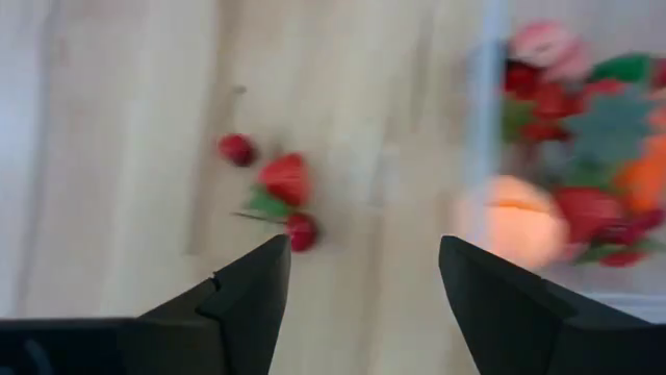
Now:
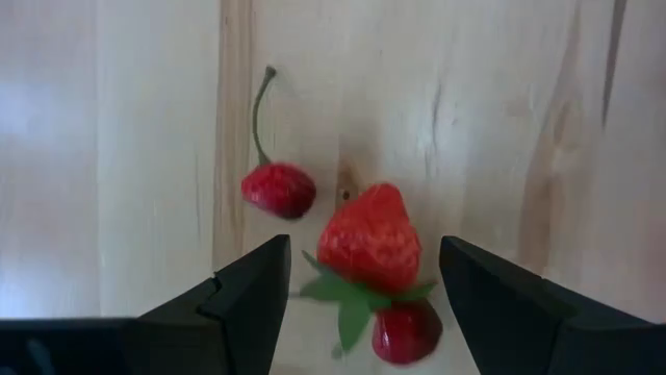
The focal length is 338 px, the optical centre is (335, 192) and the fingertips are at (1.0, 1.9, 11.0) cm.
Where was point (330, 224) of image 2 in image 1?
[264, 169]
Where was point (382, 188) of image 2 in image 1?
[294, 154]
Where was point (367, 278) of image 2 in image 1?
[282, 197]
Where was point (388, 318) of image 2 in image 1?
[292, 220]
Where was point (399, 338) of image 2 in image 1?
[298, 232]
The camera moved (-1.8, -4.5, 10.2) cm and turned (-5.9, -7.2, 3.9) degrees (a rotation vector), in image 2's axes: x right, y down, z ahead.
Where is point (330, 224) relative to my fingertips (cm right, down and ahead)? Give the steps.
Match in image 1: (264, 169)
Lens distortion: small
Corrected for the turn = (264, 169) rotated by (5.9, 7.2, -3.9) degrees = (304, 138)
Parallax in y = 138 − 224 = -86 px
Pixels from centre = 138 − 192 = -54 px
Depth = (focal length × move down − pixels from centre × move ahead) ÷ parallax = (338 × (-4.5) − (-54) × 10.2) ÷ (-86) = (-1521 − (-550.8)) ÷ (-86) = -970.2 ÷ (-86) = 11.3 cm
Right of the camera = (x − centre x) × depth ÷ focal length = (330 − 335) × 11.3 ÷ 338 = -0.2 cm
Down from the camera = (y − centre y) × depth ÷ focal length = (224 − 192) × 11.3 ÷ 338 = 1.1 cm
From the fingertips = (right, down, depth) − fingertips = (-0.2, 1.1, 11.3) − (1.0, 1.9, 11.0) = (-1.2, -0.8, 0.3) cm
Between the fingers? maybe
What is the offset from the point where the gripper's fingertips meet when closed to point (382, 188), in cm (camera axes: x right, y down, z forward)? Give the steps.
Match in image 1: (294, 154)
Lens distortion: small
Corrected for the turn = (294, 154) rotated by (5.9, 7.2, -3.9) degrees = (333, 120)
Parallax in y = 120 − 188 = -68 px
Pixels from centre = 120 − 192 = -72 px
Depth = (focal length × move down − pixels from centre × move ahead) ÷ parallax = (338 × (-4.5) − (-72) × 10.2) ÷ (-68) = (-1521 − (-734.4)) ÷ (-68) = -786.6 ÷ (-68) = 11.6 cm
Right of the camera = (x − centre x) × depth ÷ focal length = (382 − 335) × 11.6 ÷ 338 = 1.6 cm
Down from the camera = (y − centre y) × depth ÷ focal length = (188 − 192) × 11.6 ÷ 338 = -0.1 cm
From the fingertips = (right, down, depth) − fingertips = (1.6, -0.1, 11.6) − (1.0, 1.9, 11.0) = (0.6, -2.0, 0.6) cm
Between the fingers? maybe
